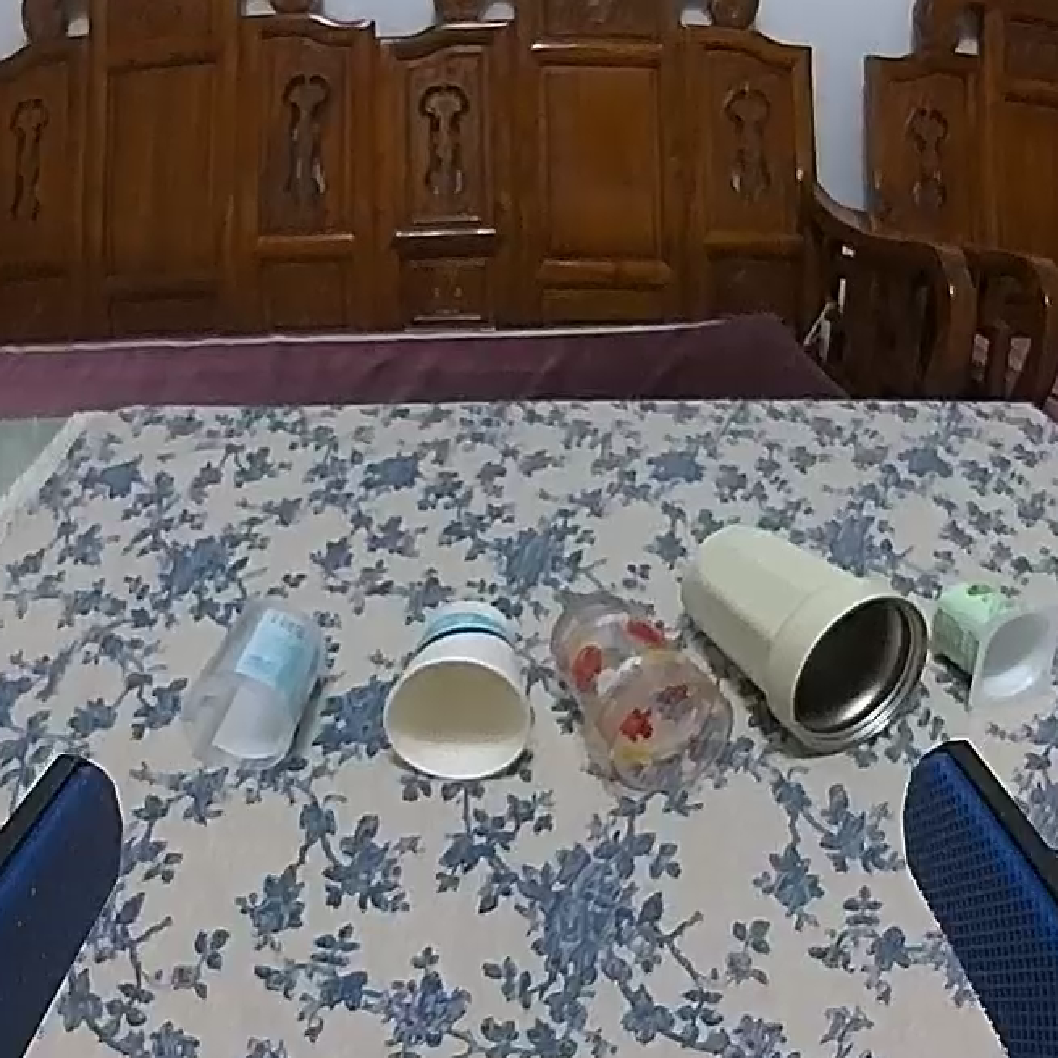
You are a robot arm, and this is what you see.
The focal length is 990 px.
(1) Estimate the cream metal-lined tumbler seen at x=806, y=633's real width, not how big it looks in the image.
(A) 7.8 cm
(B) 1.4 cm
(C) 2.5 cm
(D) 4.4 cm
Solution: A
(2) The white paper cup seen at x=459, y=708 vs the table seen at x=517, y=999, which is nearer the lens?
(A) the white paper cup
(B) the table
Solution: B
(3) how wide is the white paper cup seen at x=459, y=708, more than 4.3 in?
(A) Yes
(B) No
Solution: B
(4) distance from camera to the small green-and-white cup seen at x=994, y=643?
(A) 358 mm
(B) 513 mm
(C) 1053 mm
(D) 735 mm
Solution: B
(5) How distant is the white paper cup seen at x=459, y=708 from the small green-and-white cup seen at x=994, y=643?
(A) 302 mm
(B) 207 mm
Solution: A
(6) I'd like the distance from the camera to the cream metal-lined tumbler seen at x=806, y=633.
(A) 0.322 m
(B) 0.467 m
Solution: B
